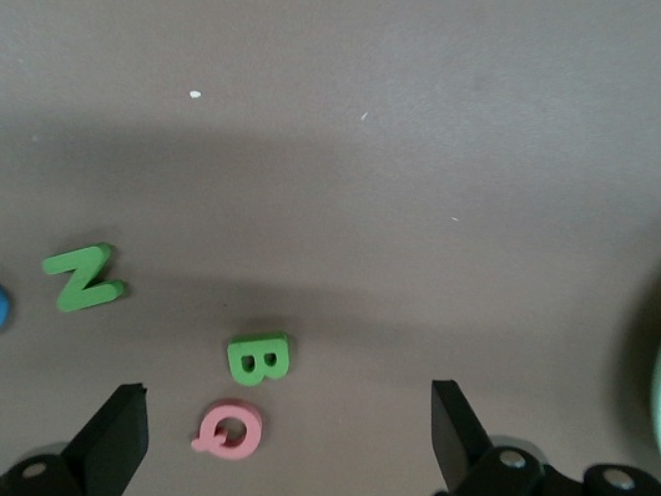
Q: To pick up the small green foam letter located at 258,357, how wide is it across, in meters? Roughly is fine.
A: I'd say 0.03 m.
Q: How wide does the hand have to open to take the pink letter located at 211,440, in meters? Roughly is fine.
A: About 0.03 m.
